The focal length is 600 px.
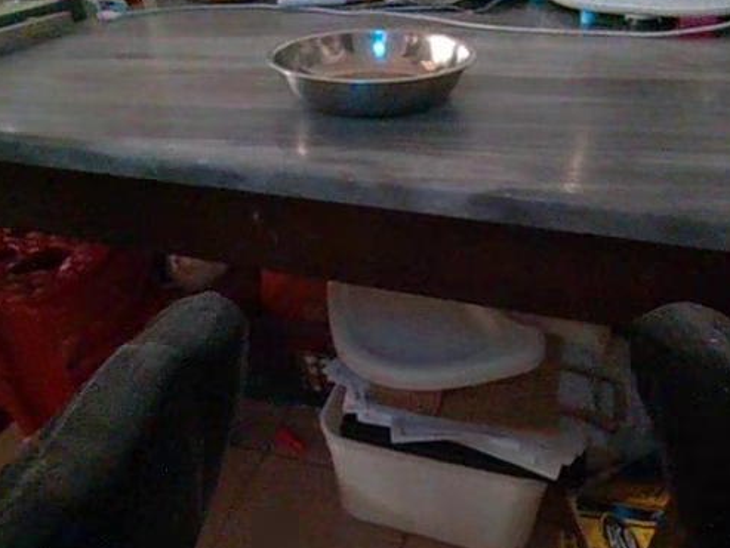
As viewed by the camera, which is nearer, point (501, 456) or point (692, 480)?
point (692, 480)

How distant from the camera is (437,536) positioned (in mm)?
859

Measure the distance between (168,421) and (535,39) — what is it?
55.4 centimetres

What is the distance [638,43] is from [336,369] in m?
0.519

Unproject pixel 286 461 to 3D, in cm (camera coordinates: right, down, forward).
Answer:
(-12.9, 31.0, 99.6)

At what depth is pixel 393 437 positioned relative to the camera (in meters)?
0.729

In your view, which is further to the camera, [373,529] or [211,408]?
[373,529]

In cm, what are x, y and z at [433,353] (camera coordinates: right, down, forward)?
(9.0, 10.3, 78.2)

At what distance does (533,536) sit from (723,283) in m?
0.691

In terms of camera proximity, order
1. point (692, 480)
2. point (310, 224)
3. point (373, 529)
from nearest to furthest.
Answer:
1. point (692, 480)
2. point (310, 224)
3. point (373, 529)

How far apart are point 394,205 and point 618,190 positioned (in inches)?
4.28

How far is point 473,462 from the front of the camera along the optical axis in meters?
0.726

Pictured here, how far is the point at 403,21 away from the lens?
61.3 centimetres

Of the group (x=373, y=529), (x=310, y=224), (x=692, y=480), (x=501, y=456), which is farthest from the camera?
(x=373, y=529)

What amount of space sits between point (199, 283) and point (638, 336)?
987 millimetres

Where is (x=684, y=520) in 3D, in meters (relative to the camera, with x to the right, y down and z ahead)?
(0.047, 0.036, 0.084)

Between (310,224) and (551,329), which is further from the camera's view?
(551,329)

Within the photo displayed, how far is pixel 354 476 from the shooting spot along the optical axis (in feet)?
2.721

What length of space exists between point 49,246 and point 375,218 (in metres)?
0.569

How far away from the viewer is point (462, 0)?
66.5 cm

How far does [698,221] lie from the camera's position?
263 millimetres

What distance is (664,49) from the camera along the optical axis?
503 mm

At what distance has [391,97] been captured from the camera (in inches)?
14.26
